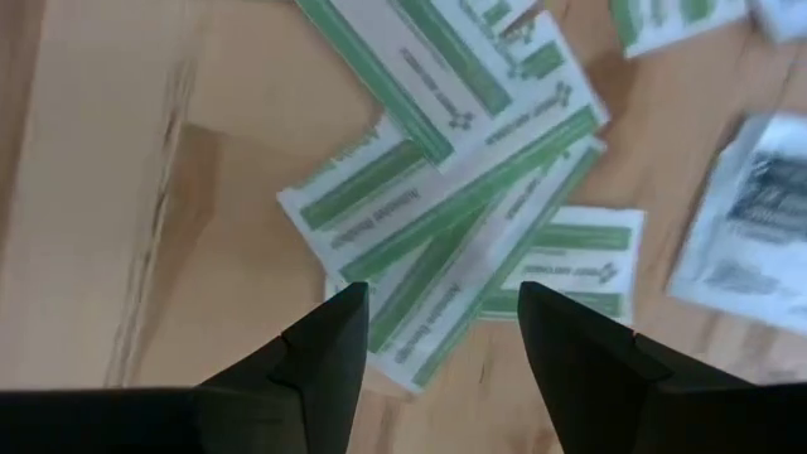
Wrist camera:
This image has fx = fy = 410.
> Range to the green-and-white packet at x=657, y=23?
0.113 m
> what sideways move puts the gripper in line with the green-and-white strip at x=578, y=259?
right 0.039 m
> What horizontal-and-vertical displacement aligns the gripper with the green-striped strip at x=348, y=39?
left 0.028 m; up 0.065 m
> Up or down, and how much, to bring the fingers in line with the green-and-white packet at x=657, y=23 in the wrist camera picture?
up 0.069 m
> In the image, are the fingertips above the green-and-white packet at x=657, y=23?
no
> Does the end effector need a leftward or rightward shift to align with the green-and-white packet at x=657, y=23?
right
